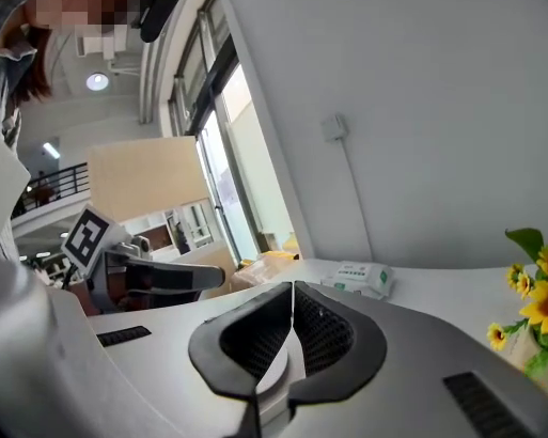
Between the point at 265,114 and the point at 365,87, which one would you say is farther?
the point at 265,114

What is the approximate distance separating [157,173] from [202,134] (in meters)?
1.367

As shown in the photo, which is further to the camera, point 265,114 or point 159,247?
point 159,247

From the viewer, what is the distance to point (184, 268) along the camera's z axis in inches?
6.11

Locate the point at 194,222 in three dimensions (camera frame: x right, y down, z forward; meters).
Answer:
(-0.799, 0.046, 1.576)

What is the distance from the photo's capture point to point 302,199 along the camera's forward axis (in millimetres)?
732

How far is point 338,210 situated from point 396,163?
0.282 m

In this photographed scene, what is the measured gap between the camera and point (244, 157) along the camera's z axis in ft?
5.175

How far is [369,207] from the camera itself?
1.679ft

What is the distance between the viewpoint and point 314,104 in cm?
52.7

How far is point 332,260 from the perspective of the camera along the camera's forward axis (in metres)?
0.711

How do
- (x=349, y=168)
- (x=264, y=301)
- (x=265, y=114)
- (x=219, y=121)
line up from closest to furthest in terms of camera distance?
1. (x=264, y=301)
2. (x=349, y=168)
3. (x=265, y=114)
4. (x=219, y=121)

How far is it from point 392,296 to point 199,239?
162.3 cm

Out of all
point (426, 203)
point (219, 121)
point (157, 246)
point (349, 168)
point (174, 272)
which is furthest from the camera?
point (157, 246)

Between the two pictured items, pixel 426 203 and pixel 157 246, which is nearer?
pixel 426 203

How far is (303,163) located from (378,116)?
1.152 feet

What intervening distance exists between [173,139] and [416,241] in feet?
6.068

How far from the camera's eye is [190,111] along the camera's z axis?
2045 mm

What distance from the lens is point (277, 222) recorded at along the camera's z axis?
1.509 meters

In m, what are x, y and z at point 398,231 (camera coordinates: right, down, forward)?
(0.416, 0.050, 0.452)

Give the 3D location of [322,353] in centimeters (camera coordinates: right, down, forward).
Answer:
(2.6, 7.9, 7.8)

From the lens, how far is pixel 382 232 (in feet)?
1.633

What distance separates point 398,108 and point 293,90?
0.445 metres
